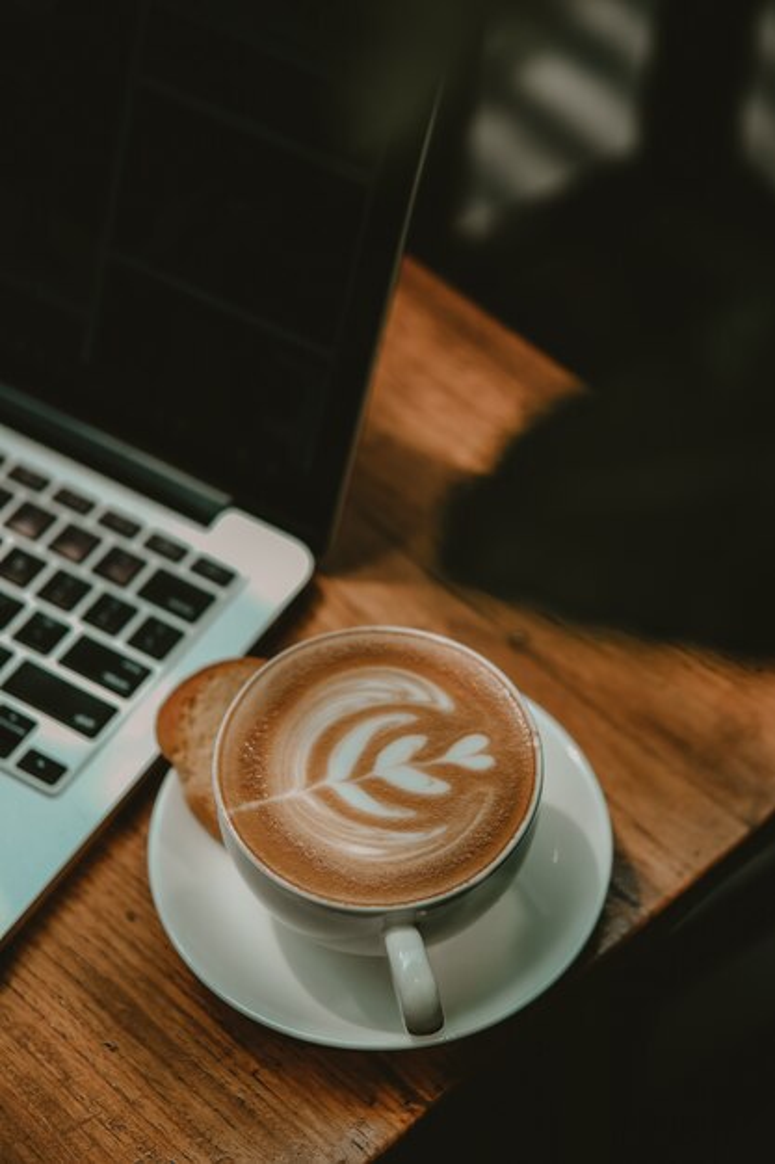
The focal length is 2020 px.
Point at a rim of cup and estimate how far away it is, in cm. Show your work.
Pixel: (407, 902)
Edges: (214, 768), (541, 787)
Size in the image = sqrt((541 - 214)^2 + (787 - 768)^2) = 328 px
Real size ≈ 9.8 cm
Distance = focal length * real size / size in the image = 2020 * 9.8 / 328 = 60.4 cm
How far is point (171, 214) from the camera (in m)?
0.71
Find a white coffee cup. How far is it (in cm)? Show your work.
Pixel: (398, 917)
Edges: (283, 653), (443, 1021)
Size in the image = sqrt((443 - 283)^2 + (1021 - 653)^2) = 401 px
Real size ≈ 12.1 cm
Distance = focal length * real size / size in the image = 2020 * 12.1 / 401 = 61.0 cm
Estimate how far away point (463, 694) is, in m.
0.66
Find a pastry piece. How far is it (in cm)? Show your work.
Pixel: (201, 729)
Edges: (192, 811), (216, 662)
Size in the image = sqrt((216 - 192)^2 + (811 - 662)^2) = 151 px
Real size ≈ 5.1 cm
Distance = focal length * real size / size in the image = 2020 * 5.1 / 151 = 68.2 cm
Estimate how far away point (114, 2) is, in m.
0.69
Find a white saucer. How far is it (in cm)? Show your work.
Pixel: (365, 984)
Edges: (179, 951), (603, 899)
Size in the image = sqrt((603 - 179)^2 + (951 - 899)^2) = 427 px
Real size ≈ 13.9 cm
Distance = focal length * real size / size in the image = 2020 * 13.9 / 427 = 65.8 cm
